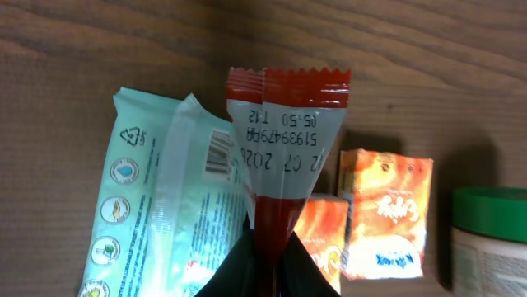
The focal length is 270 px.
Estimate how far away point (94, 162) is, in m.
0.146
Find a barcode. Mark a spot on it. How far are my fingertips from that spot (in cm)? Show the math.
Where the fingertips would meet: pixel (262, 243), depth ~ 9.5 cm
Barcode: pixel (218, 153), depth ~ 13.9 cm
Forward = object depth - fingertip depth = 13.9 - 9.5 = 4.4 cm
Right of the fingertips ~ -2.3 cm
Down from the fingertips ~ -3.1 cm
Total distance = sqrt(forward**2 + right**2 + down**2) = sqrt(4.4**2 + (-2.3)**2 + (-3.1)**2) = 5.9 cm
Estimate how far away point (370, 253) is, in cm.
15.3
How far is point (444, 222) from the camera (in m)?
0.202
